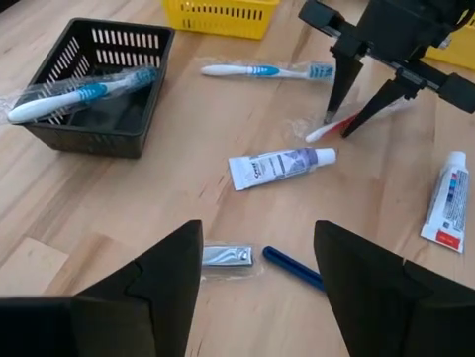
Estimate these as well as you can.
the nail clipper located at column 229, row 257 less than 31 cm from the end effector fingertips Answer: Yes
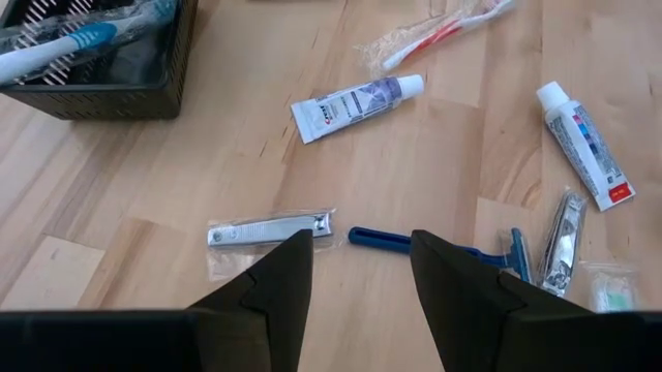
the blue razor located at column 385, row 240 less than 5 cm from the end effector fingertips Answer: No
